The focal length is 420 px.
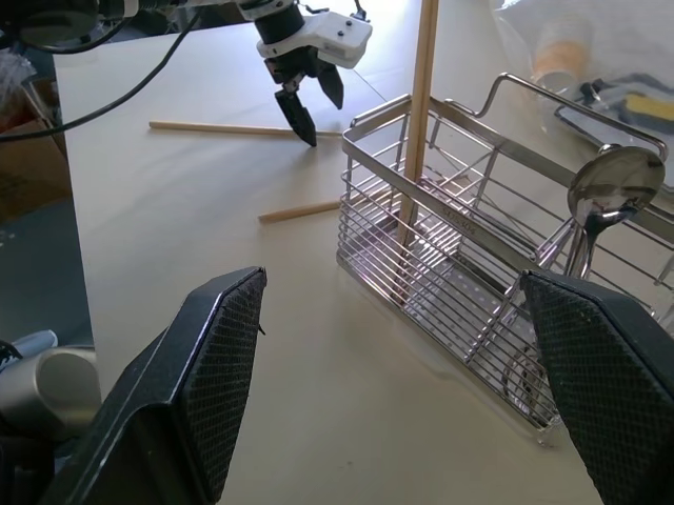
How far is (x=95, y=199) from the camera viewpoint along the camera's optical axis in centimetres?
42.0

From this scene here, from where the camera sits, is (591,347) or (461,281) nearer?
(591,347)

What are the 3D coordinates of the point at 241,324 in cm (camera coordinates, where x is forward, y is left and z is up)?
(8.3, 1.8, -1.4)

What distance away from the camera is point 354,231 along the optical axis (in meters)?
0.37

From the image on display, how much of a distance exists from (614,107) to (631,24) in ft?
0.59

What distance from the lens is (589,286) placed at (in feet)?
0.26

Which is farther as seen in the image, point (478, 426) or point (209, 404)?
point (478, 426)

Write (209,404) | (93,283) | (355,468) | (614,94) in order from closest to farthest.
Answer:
(209,404)
(355,468)
(93,283)
(614,94)

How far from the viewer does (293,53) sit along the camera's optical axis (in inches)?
16.27

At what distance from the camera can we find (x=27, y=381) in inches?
15.07

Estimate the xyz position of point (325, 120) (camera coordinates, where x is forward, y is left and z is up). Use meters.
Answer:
(0.523, 0.008, 0.167)

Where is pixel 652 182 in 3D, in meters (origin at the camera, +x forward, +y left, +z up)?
(0.212, -0.166, 0.036)

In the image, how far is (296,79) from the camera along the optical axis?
0.44 metres

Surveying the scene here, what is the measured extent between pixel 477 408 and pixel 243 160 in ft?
1.13

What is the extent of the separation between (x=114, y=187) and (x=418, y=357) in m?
0.35

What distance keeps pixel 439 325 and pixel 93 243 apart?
320 mm

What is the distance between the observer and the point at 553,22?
62.0 centimetres

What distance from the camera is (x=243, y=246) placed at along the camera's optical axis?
385mm

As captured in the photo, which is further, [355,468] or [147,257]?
[147,257]

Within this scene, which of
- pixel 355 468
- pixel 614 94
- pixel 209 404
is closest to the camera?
pixel 209 404

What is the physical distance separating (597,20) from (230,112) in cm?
56.0

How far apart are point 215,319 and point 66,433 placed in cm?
43.1

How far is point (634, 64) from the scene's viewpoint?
1.998 ft
